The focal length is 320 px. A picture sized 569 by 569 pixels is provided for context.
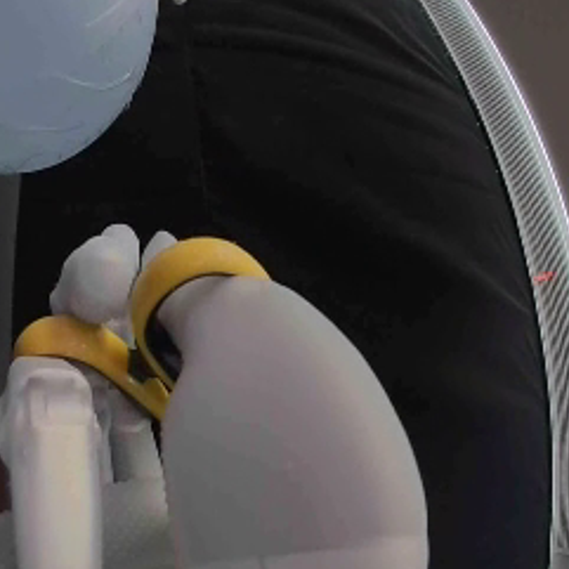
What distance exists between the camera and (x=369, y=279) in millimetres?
880

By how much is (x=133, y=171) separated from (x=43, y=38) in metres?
0.663

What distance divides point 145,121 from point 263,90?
1.166 ft

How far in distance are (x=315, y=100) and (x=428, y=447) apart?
34.16 inches

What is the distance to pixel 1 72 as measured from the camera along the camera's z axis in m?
0.086

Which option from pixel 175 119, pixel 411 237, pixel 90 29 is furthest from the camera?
pixel 411 237

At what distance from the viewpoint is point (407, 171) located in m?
1.048

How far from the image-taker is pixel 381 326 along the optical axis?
864mm

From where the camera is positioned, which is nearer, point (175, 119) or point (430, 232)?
point (175, 119)

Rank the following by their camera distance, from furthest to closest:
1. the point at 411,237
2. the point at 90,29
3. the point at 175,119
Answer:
the point at 411,237 → the point at 175,119 → the point at 90,29

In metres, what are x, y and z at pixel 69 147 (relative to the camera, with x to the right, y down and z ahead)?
(-0.116, -0.068, 0.146)

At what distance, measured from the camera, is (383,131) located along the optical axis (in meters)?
1.051

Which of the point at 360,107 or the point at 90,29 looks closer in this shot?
the point at 90,29

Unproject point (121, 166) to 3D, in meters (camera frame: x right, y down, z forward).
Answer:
(-0.374, -0.240, 0.677)

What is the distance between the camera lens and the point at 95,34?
0.361 feet

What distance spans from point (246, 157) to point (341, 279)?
0.348 meters

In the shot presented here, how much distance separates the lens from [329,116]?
968 mm

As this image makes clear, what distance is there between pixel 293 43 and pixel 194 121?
18.51 inches

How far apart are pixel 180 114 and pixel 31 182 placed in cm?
41.0

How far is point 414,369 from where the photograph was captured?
2.900 feet

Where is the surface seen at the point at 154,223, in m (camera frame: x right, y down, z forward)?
(-0.287, -0.117, 0.676)

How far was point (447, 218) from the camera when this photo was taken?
1.079 metres
